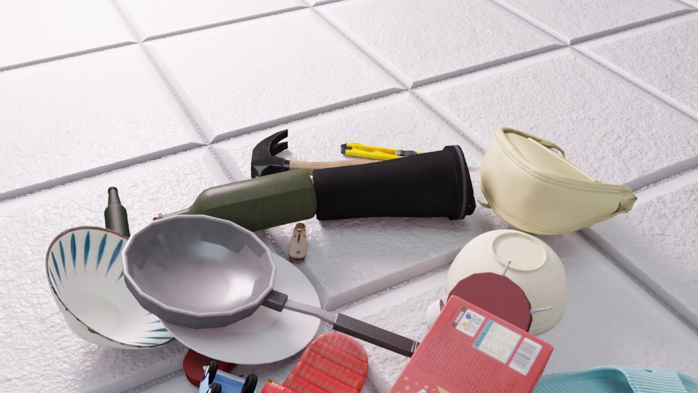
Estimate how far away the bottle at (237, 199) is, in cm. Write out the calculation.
Edges: (158, 217), (313, 186)
Real size across the line of sight ≈ 21.2 cm
Apparent size = √((313 − 158)² + (217 − 186)²) = 158 px
Focal length ≈ 610 px
Distance = focal length × real size ÷ apparent size = 610 × 21.2 ÷ 158 = 81.8 cm
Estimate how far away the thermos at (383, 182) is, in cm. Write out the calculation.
Edges: (316, 209), (471, 181)
Real size across the line of sight ≈ 22.4 cm
Apparent size = √((471 − 316)² + (209 − 181)²) = 158 px
Distance = focal length × real size ÷ apparent size = 610 × 22.4 ÷ 158 = 86.5 cm
